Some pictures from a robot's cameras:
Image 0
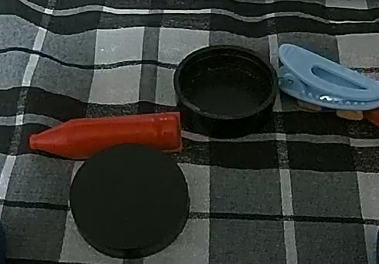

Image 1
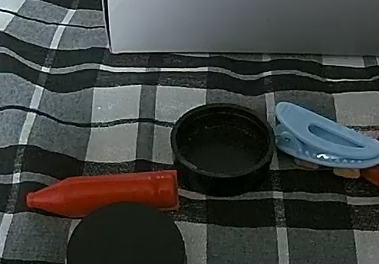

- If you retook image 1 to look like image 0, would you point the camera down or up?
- down
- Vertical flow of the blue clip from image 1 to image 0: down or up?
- up
